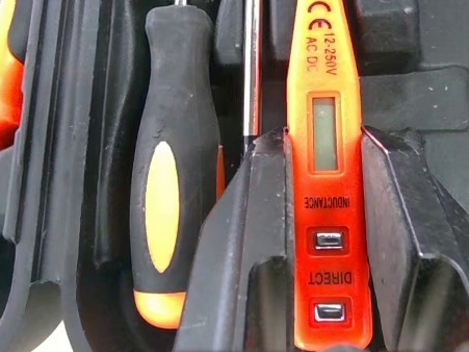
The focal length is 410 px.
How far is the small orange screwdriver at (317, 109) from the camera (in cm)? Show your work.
Actual span ~ 1.7 cm
Opposite edges: (287, 110), (360, 108)
Apparent span = sqrt((360 - 287)**2 + (110 - 108)**2) = 73 px
Distance from the camera = focal length * actual span / apparent span = 410 * 1.7 / 73 = 9.5 cm
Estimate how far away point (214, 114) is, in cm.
11.2
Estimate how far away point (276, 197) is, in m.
0.070
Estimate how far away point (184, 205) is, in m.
0.099
